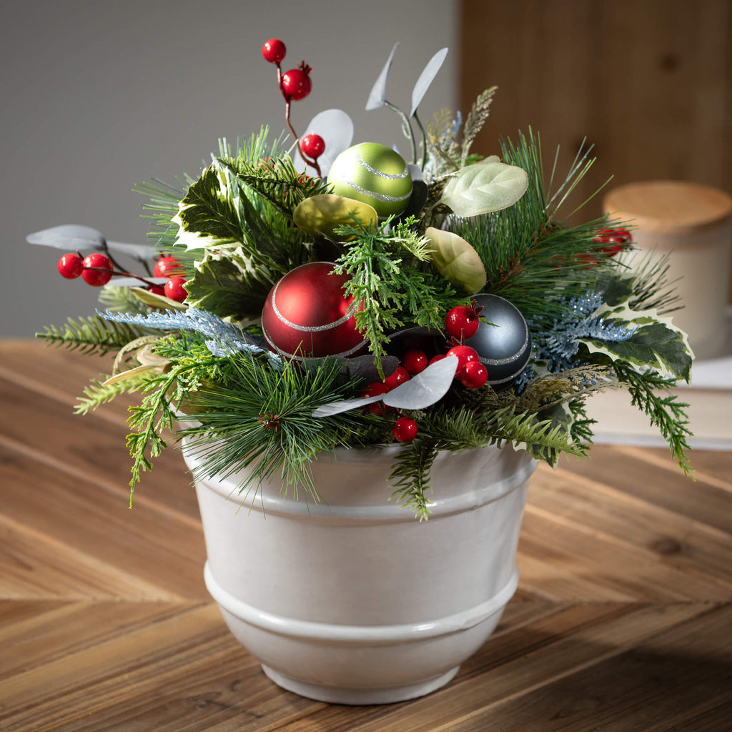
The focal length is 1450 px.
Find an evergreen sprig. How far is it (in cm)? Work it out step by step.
Position in the image: (660, 409)
Edges: (622, 362), (693, 472)
Size in the image = √((693 − 622)² + (472 − 362)²) = 131 px
True size ≈ 6.4 cm
Depth = focal length × true size ÷ size in the image = 1450 × 6.4 ÷ 131 = 70.8 cm
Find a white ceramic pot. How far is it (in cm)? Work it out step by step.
Position in the image: (367, 573)
Edges: (215, 600), (517, 541)
Size in the image = √((517 − 215)² + (600 − 541)²) = 308 px
True size ≈ 14.9 cm
Depth = focal length × true size ÷ size in the image = 1450 × 14.9 ÷ 308 = 70.1 cm
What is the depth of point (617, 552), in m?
0.888
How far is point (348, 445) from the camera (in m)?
0.660
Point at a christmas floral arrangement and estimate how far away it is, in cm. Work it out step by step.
Position in the image: (371, 300)
Edges: (48, 331), (673, 305)
Size in the image = √((673 − 48)² + (331 − 305)²) = 626 px
True size ≈ 29.2 cm
Depth = focal length × true size ÷ size in the image = 1450 × 29.2 ÷ 626 = 67.6 cm
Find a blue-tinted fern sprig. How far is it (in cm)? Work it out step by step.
Position in the image: (201, 325)
Edges: (98, 310), (278, 357)
Size in the image = √((278 − 98)² + (357 − 310)²) = 186 px
True size ≈ 8.6 cm
Depth = focal length × true size ÷ size in the image = 1450 × 8.6 ÷ 186 = 67.0 cm
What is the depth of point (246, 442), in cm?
64.9
